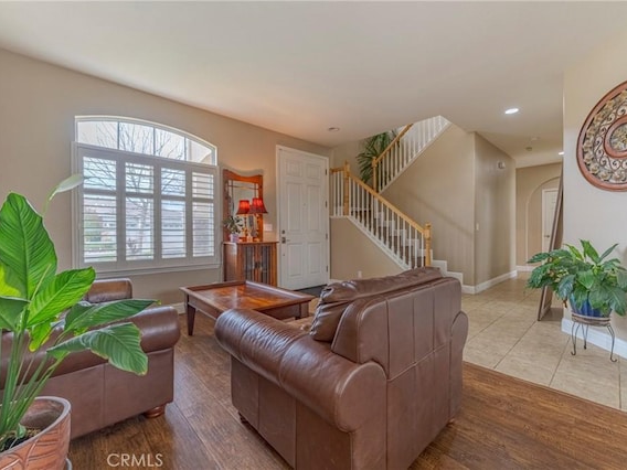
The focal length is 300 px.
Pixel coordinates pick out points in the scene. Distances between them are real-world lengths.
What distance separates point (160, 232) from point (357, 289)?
331cm

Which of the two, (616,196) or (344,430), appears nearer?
(344,430)

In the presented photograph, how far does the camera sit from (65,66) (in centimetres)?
319

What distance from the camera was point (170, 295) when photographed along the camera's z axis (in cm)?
397

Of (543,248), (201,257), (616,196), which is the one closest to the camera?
(616,196)

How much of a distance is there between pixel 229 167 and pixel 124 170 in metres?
1.32

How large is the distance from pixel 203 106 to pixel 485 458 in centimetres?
444

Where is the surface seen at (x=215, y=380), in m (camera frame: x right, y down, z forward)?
(-0.70, 1.06, 2.24)

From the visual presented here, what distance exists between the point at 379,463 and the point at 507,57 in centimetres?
337

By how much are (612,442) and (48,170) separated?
4814 millimetres

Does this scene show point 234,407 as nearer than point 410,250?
Yes

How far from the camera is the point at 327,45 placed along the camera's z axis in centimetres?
262

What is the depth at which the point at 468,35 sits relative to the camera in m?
2.43

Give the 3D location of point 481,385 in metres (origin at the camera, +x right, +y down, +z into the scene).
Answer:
(1.18, 1.06, 2.05)

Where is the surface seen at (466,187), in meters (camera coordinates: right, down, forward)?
(2.61, -0.81, 5.01)

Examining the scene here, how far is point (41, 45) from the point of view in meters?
2.81

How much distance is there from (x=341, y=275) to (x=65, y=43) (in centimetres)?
473

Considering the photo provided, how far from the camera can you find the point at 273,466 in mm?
1409

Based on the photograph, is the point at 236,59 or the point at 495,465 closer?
the point at 495,465

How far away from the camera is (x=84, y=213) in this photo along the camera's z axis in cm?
333

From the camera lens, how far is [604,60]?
2.56m

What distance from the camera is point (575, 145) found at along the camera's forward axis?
281cm

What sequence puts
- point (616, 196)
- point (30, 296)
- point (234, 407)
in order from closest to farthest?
1. point (30, 296)
2. point (234, 407)
3. point (616, 196)
